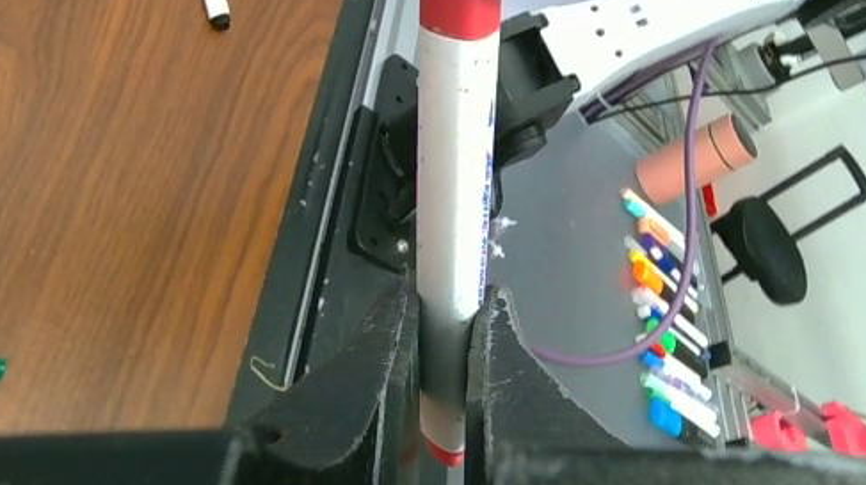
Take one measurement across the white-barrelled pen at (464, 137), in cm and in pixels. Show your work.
Physical size ≈ 1.2 cm
Edge pixels: (418, 136), (492, 139)
Size in the image = sqrt((492 - 418)^2 + (139 - 136)^2) = 74 px
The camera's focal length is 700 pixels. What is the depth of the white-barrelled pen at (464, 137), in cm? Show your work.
Depth = focal length * physical size / size in the image = 700 * 1.2 / 74 = 11.4 cm
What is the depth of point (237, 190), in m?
0.412
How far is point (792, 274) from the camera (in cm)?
187.6
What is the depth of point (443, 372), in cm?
12.8
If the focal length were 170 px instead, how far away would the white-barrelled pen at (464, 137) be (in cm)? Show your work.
Depth = focal length * physical size / size in the image = 170 * 1.2 / 74 = 2.8 cm
